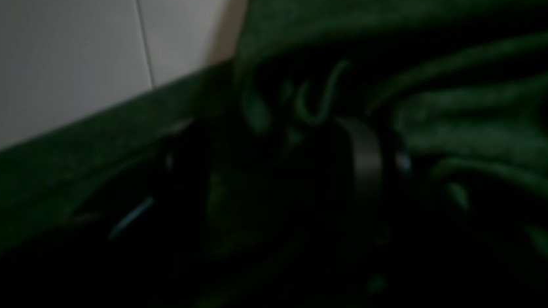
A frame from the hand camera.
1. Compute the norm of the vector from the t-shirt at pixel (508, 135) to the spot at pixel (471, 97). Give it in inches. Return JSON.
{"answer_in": 0.7}
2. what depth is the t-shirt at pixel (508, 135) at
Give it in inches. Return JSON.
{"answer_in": 4.7}
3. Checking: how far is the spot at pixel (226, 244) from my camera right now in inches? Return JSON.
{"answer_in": 5.1}
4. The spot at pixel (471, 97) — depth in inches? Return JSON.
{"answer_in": 4.8}
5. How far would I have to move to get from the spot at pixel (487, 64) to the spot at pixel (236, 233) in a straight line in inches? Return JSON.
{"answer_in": 4.1}
